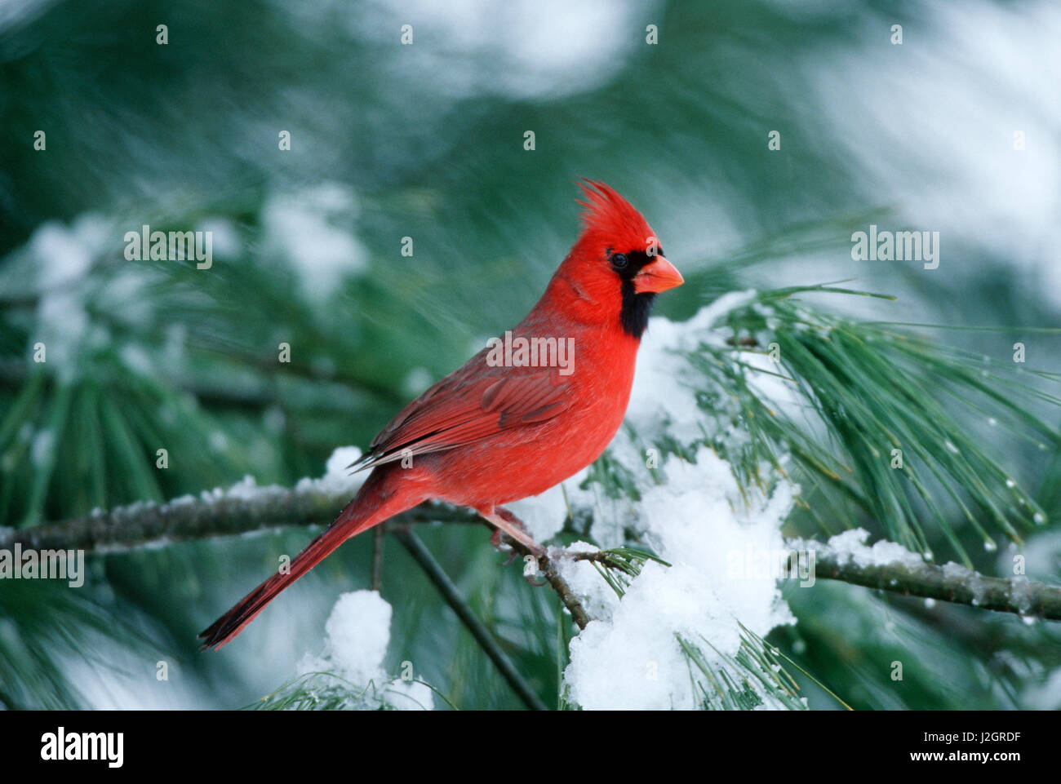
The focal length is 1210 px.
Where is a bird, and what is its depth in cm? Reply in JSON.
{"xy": [508, 399], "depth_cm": 43.2}
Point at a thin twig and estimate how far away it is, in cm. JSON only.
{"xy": [469, 617], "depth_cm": 38.8}
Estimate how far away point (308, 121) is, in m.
0.541
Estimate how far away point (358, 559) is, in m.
0.557
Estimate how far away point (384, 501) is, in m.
0.398
